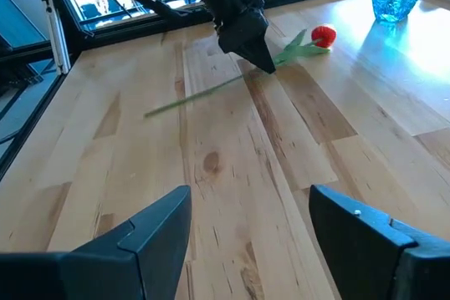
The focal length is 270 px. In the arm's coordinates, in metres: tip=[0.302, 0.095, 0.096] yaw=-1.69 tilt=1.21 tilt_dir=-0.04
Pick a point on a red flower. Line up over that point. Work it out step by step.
Red flower: at (324, 33)
Going straight down, the gripper lands at: (276, 297)
Error right in the picture ≈ 0.121 m
Error up in the picture ≈ 0.362 m
Picture right, in the arm's axes = (cos(yaw), sin(yaw)) = (cos(-1.69), sin(-1.69)) = (-0.119, -0.993)
Picture up, in the arm's axes = (-sin(yaw), cos(yaw)) = (0.993, -0.119)
Move = error right × picture right + error up × picture up = 0.121 × (-0.119, -0.993) + 0.362 × (0.993, -0.119) = (0.345, -0.163) m
Goal = tip + move = (0.302, 0.095) + (0.345, -0.163) = (0.647, -0.068) m
Length of the move = √(0.345² + (-0.163)²) = 0.382 m
Lined up already (within 0.02 m)? 0.382 ≥ 0.02, so no
